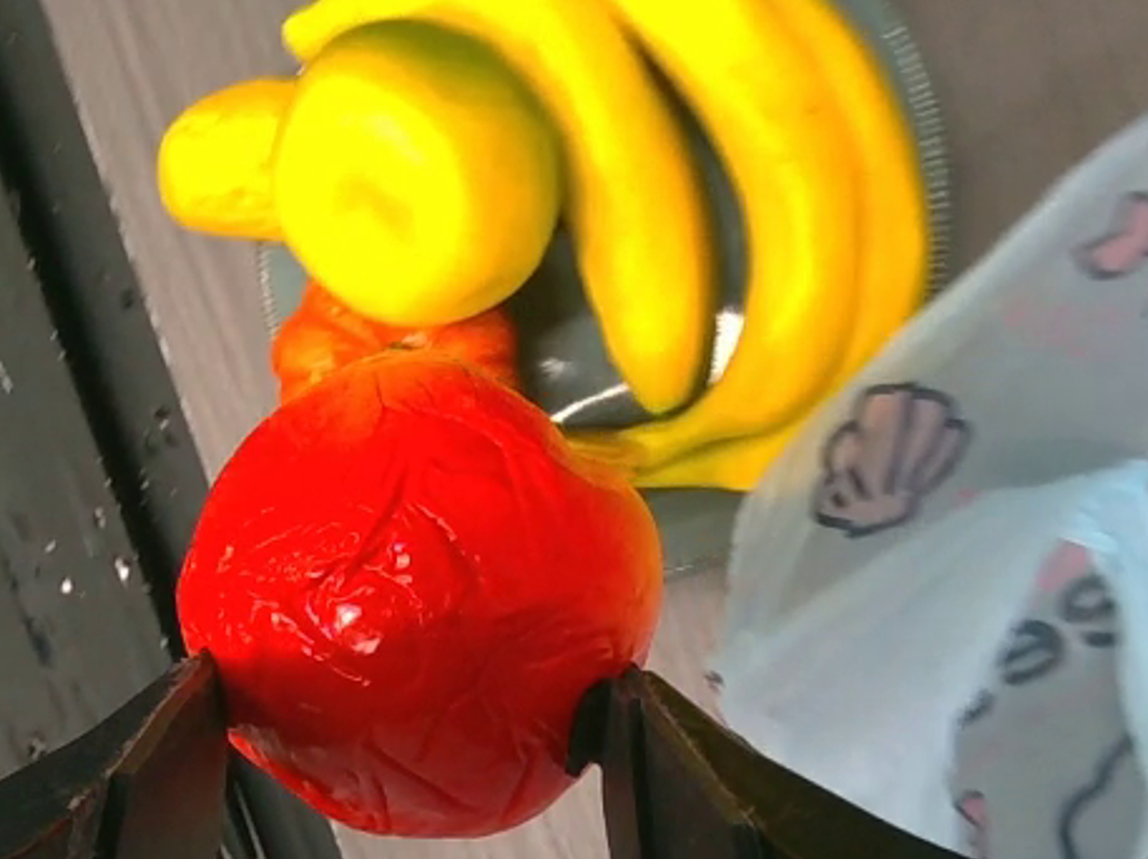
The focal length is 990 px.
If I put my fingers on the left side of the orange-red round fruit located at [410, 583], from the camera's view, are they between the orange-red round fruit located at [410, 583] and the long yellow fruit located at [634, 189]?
no
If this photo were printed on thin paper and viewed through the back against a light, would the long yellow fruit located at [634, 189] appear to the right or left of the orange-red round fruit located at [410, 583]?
left
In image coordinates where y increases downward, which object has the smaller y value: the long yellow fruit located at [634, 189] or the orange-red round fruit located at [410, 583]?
the long yellow fruit
